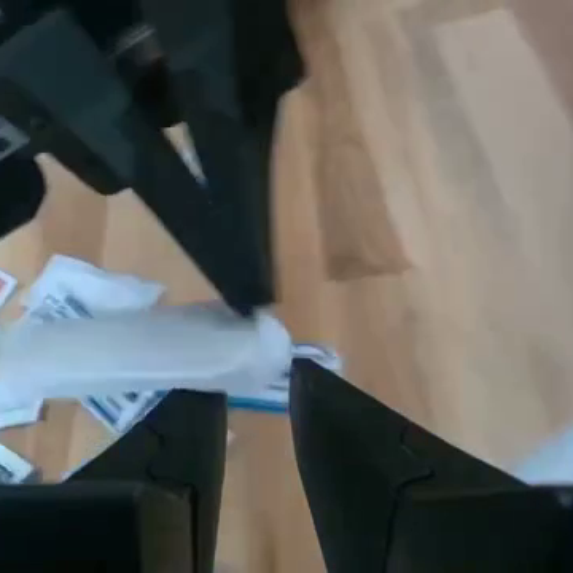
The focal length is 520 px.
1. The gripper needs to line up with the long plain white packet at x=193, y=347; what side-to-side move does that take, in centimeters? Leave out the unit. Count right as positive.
-1.5
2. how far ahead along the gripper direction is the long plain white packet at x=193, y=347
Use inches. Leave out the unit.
0.5
